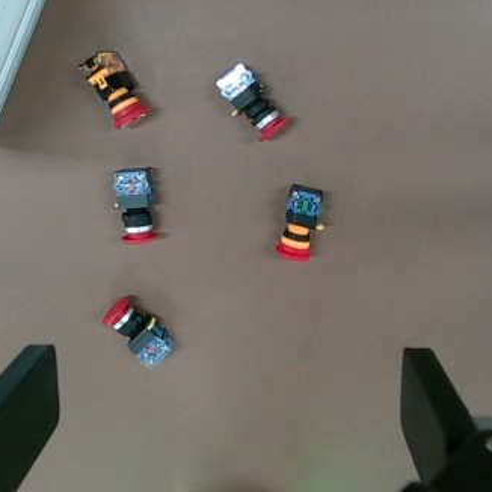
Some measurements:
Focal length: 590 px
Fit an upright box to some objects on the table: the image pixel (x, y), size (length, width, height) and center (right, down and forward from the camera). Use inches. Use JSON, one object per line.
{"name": "small toy figure", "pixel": [106, 71], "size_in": [3.1, 1.5, 1.3], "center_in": [-5.2, -6.3, 23.2]}
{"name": "small toy figure", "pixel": [239, 86], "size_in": [3.1, 1.5, 0.9], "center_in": [0.2, -5.7, 23.2]}
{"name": "small toy figure", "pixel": [150, 341], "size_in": [3.1, 1.5, 1.0], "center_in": [-4.6, 3.6, 26.5]}

